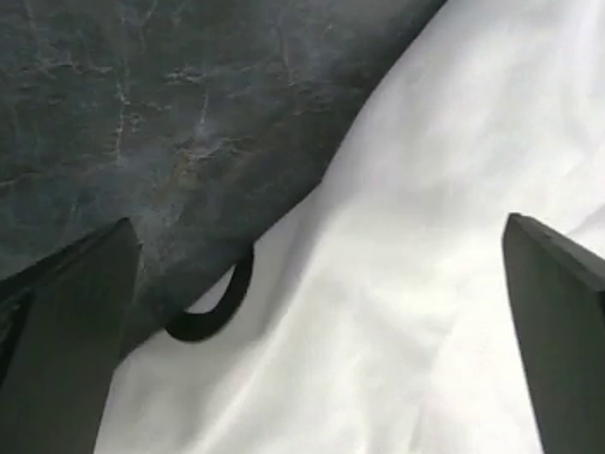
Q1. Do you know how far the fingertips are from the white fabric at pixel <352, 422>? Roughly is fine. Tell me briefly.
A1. Right now, the white fabric at pixel <352, 422> is 7 centimeters from the gripper tips.

